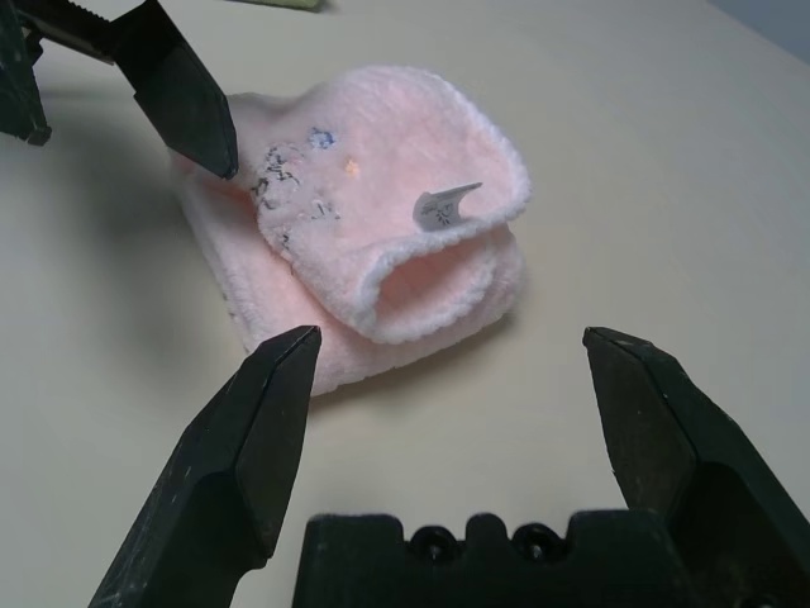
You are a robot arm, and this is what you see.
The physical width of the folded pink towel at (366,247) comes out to 6.1 in.
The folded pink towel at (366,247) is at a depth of 7.5 in.
